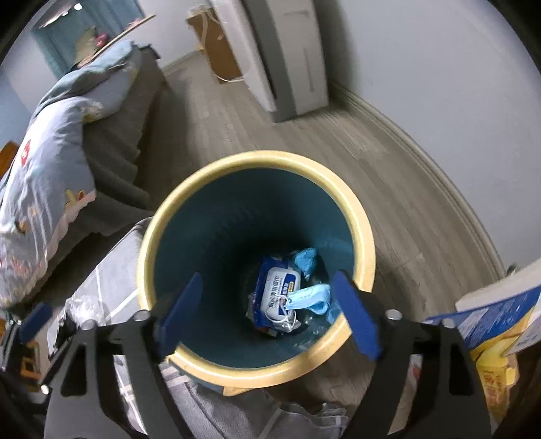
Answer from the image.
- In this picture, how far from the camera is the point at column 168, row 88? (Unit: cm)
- 137.7cm
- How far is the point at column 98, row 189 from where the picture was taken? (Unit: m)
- 0.403m
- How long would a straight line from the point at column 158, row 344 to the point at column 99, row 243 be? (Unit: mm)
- 893mm
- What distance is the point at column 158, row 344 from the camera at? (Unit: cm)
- 6.2cm
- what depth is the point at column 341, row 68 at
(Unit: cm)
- 53.5cm
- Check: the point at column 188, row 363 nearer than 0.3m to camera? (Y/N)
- Y
